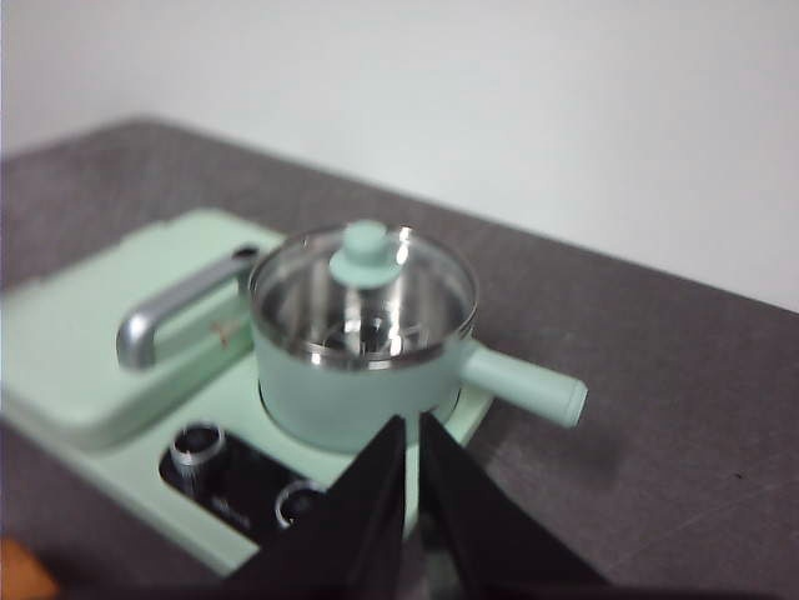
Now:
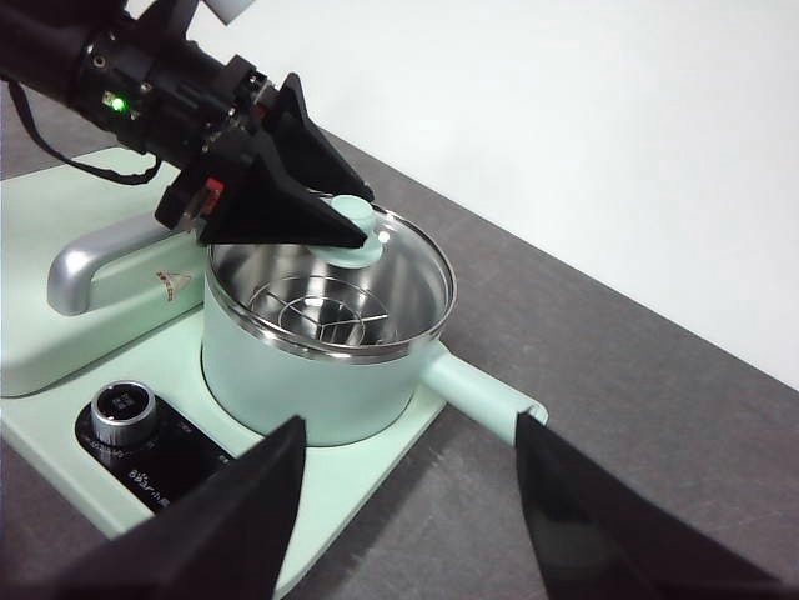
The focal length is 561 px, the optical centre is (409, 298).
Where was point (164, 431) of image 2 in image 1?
[236, 460]
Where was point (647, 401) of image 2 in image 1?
[699, 368]
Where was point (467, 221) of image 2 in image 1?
[490, 228]
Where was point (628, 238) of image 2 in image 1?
[651, 213]
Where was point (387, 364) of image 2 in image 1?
[426, 366]
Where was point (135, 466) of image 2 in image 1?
[216, 495]
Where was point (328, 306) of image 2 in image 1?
[367, 325]
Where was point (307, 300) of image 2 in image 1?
[346, 323]
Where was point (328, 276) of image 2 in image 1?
[361, 299]
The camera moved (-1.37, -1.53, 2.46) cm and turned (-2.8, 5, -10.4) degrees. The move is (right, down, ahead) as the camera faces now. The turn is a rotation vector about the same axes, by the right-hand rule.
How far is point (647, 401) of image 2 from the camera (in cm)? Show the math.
Same point in image 1: (699, 368)
Lens distortion: small
Corrected for the turn = (699, 368) rotated by (2.8, -5, 10.4) degrees = (624, 383)
Disparity in x = 624 - 647 = -23 px
Pixels from centre = 624 - 409 = 215 px
Depth = (focal length * move right - pixels from centre * move ahead) / disparity = (561 * (-1.37) - 215 * 2.46) / (-23) = (-768.57 - 528.9) / (-23) = -1297.47 / (-23) = 56.4 cm
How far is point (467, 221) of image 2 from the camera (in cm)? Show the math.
Same point in image 1: (490, 228)
Lens distortion: small
Corrected for the turn = (490, 228) rotated by (2.8, -5, 10.4) degrees = (455, 212)
Disparity in x = 455 - 467 = -12 px
Pixels from centre = 455 - 409 = 46 px
Depth = (focal length * move right - pixels from centre * move ahead) / disparity = (561 * (-1.37) - 46 * 2.46) / (-12) = (-768.57 - 113.16) / (-12) = -881.73 / (-12) = 73.5 cm
